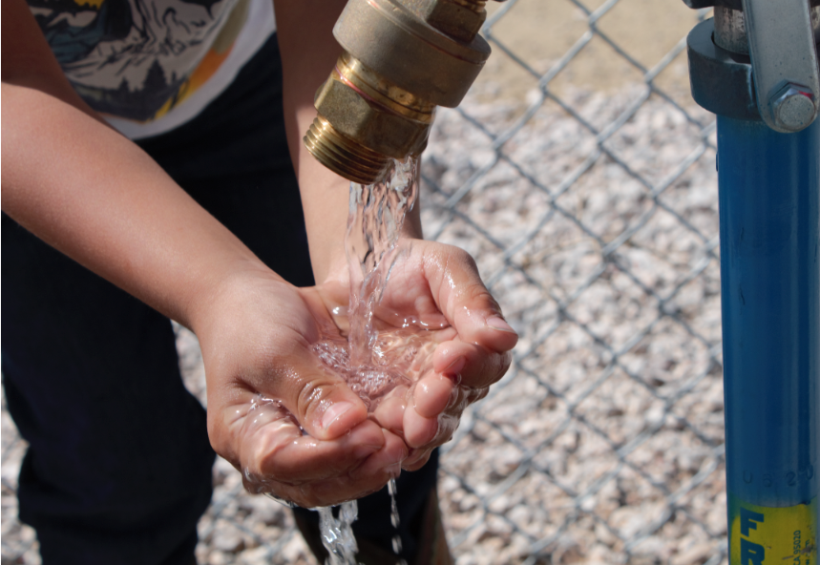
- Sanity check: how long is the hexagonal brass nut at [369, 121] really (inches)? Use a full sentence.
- The true length of the hexagonal brass nut at [369, 121], not its pixel size, is 1.4 inches.
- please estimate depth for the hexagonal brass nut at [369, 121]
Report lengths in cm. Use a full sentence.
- The hexagonal brass nut at [369, 121] is at a depth of 35.6 centimetres.
